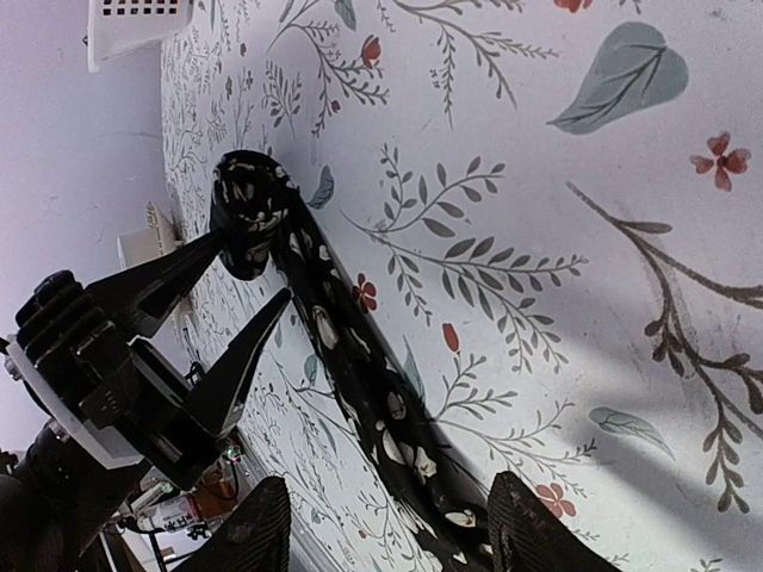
How much should the claw move across and up or down to aim at the white basket located at x=121, y=24? I need it in metres.

left: 0.243 metres, up: 0.189 metres

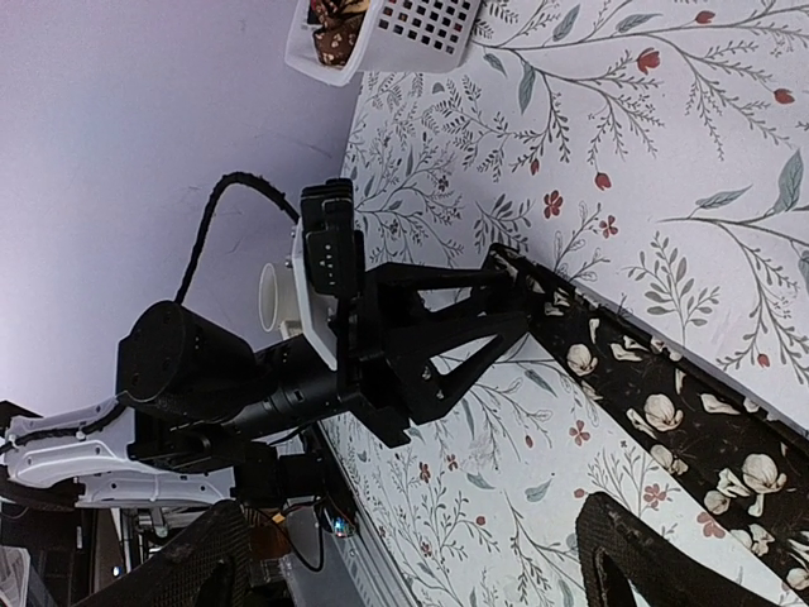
How much should the claw move across and up or down to aim at the white basket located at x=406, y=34? I need it in metres.

left: 0.000 metres, up: 0.147 metres

